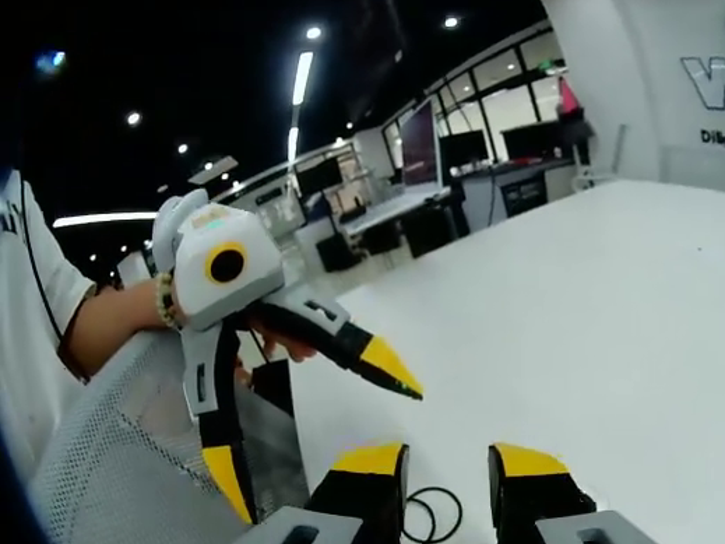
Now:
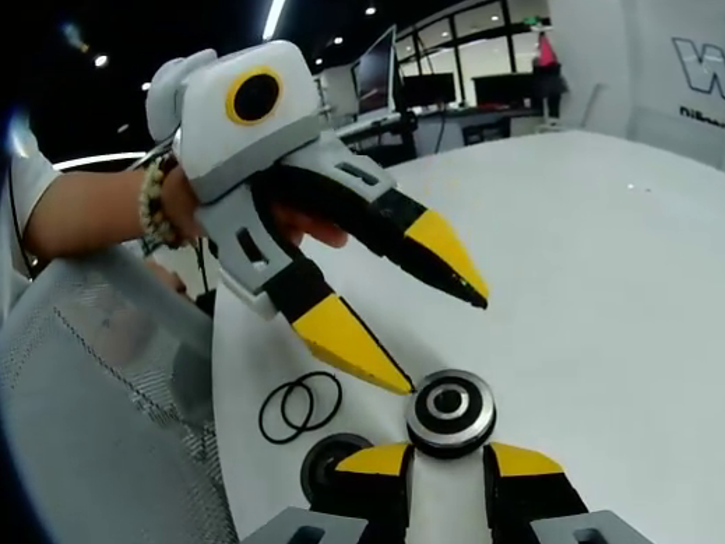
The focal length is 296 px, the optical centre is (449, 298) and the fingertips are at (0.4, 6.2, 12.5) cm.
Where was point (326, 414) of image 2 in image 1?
[449, 529]
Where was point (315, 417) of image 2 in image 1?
[438, 532]
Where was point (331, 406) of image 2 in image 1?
[453, 521]
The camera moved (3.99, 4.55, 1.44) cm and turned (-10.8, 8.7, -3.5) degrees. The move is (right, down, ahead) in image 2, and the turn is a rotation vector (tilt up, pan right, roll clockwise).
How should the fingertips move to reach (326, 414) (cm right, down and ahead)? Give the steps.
Match in image 1: (449, 529)
Lens distortion: too large to triangulate
Depth: about 15.0 cm
Right of the camera: about -7.0 cm
Down from the camera: about 6.6 cm
From the fingertips = (right, down, depth) - fingertips = (-7.0, 6.6, 15.0) - (0.4, 6.2, 12.5) = (-7.4, 0.4, 2.5) cm
Would the fingertips close on that exact spot? no
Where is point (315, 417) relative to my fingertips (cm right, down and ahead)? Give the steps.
Match in image 1: (438, 532)
Lens distortion: too large to triangulate
Depth: about 14.9 cm
Right of the camera: about -7.8 cm
Down from the camera: about 6.8 cm
From the fingertips = (right, down, depth) - fingertips = (-7.8, 6.8, 14.9) - (0.4, 6.2, 12.5) = (-8.2, 0.6, 2.4) cm
Would the fingertips close on that exact spot? no
